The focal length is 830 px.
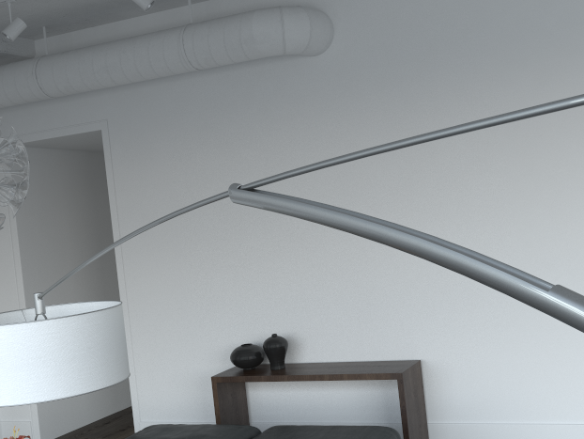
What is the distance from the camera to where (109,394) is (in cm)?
770

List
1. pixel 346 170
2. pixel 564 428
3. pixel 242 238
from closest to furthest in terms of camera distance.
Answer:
pixel 564 428, pixel 346 170, pixel 242 238

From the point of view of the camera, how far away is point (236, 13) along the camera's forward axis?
19.3 feet

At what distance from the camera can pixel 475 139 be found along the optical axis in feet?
17.0

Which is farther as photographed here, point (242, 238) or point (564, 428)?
point (242, 238)

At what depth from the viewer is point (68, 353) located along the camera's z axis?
2113 millimetres

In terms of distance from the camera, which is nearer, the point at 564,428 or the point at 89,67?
the point at 564,428

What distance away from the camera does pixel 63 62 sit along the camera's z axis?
237 inches

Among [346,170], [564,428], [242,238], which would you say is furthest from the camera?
[242,238]

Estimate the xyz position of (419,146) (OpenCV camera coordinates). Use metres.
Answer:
(0.82, -0.47, 5.35)

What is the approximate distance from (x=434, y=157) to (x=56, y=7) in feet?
9.11

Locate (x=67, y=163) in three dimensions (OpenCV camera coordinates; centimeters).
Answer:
(-199, -50, 748)

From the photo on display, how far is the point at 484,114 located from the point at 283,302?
74.7 inches

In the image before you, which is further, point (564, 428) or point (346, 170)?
point (346, 170)

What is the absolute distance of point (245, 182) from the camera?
19.4 feet

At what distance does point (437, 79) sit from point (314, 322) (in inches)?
72.7

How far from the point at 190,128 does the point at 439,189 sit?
1924 millimetres

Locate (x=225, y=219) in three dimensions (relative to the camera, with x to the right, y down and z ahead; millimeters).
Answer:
(-473, 0, 6012)

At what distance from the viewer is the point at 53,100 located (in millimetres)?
6635

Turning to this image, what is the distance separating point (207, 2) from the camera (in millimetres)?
5980

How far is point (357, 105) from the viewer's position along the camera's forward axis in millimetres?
5522

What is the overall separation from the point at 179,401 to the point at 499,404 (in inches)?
94.5

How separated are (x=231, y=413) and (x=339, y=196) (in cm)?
166
